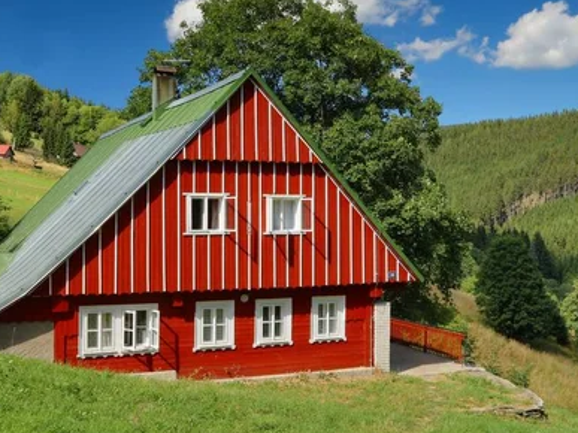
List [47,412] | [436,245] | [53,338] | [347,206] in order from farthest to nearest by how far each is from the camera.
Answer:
[436,245] > [347,206] > [53,338] > [47,412]

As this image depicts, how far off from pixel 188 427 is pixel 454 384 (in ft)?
36.7

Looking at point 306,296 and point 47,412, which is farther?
point 306,296

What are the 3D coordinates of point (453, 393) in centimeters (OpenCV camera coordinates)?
(448, 483, 1875)

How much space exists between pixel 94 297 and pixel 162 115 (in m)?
8.52

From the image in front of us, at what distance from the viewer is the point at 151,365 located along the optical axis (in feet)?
62.2

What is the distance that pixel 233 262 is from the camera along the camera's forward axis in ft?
64.4

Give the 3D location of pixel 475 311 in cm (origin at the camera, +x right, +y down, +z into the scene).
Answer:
(1980, 1005, 7289)

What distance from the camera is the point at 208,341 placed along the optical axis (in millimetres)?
19791

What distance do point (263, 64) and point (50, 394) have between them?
24829 mm

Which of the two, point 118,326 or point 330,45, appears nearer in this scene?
point 118,326

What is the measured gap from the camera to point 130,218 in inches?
725

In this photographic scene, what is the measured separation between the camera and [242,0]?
36632mm

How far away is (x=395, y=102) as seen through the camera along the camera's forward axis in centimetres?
3433

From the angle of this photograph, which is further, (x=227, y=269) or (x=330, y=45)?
(x=330, y=45)

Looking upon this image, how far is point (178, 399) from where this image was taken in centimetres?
1307

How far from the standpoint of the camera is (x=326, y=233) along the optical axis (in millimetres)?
20934

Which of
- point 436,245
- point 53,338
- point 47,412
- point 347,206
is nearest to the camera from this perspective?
point 47,412

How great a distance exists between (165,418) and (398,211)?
2088 centimetres

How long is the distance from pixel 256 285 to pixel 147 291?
125 inches

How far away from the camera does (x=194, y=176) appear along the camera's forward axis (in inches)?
759

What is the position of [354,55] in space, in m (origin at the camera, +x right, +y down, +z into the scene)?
(3.21, -7.85, 33.50)

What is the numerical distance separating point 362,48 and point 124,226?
63.5 ft
